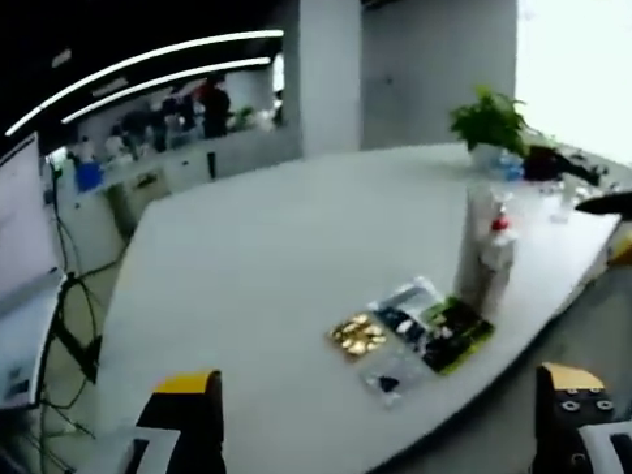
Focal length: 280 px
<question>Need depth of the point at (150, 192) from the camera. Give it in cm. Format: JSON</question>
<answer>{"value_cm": 312.6}</answer>
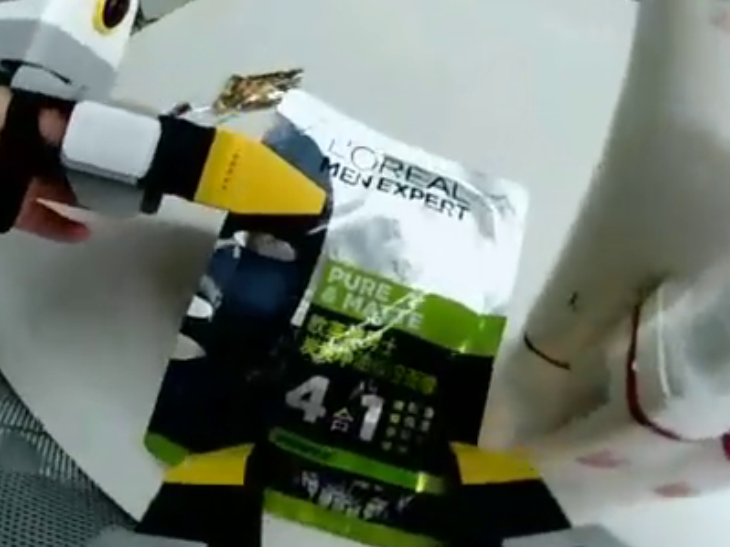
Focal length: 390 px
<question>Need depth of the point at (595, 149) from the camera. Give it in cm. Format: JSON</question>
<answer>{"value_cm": 21.8}</answer>
